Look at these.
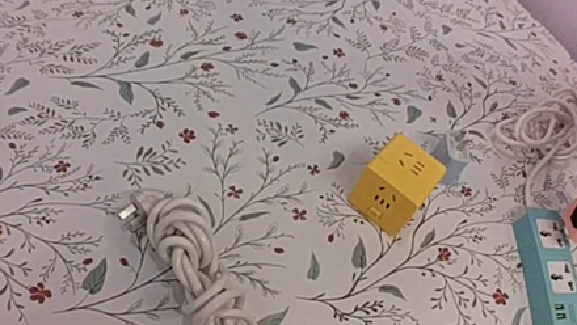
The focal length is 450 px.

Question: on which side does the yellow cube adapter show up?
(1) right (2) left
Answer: 1

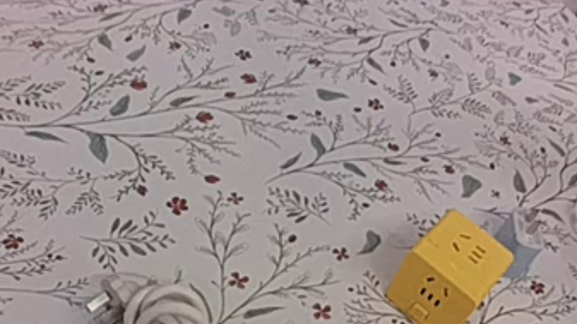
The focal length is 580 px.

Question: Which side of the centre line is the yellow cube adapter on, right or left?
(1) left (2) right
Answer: 2

